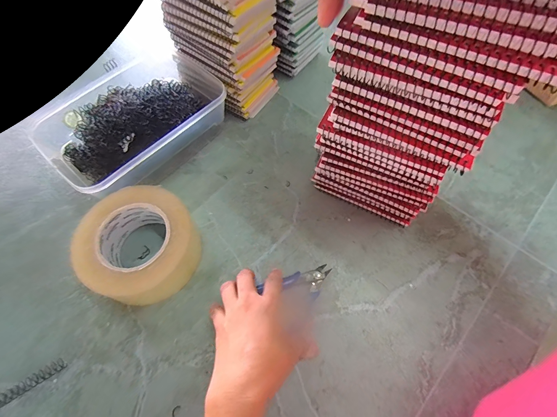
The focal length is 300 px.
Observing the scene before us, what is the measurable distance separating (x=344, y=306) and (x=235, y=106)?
0.326 meters

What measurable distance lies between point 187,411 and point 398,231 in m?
0.311

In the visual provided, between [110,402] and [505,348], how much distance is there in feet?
1.370

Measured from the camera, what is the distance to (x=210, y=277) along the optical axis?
0.356 m

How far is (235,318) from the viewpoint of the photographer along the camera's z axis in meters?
0.265

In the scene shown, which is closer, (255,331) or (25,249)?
(255,331)

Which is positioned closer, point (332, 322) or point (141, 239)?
point (332, 322)

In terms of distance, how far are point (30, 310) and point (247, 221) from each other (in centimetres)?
27.5

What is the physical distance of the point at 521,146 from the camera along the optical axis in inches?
17.09

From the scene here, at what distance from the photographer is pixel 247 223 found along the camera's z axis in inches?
15.28

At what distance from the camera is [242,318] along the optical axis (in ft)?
0.853

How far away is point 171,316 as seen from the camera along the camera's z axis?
332mm

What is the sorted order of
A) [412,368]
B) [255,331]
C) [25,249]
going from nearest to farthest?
[255,331] → [412,368] → [25,249]

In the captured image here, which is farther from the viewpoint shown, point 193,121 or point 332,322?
point 193,121

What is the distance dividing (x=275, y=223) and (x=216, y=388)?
20.5 cm

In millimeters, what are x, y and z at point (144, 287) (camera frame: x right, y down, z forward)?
(-143, 85, 319)

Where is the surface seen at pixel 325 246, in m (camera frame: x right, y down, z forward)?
(0.059, 0.048, 0.372)

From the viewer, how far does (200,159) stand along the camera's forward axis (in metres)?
0.441

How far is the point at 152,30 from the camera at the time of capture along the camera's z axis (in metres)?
0.550

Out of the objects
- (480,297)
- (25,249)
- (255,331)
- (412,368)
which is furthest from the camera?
(25,249)

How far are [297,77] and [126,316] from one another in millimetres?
442

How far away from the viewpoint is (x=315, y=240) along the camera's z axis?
0.376 meters

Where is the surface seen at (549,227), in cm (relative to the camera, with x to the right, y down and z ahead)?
(35.1, 2.5, 38.5)
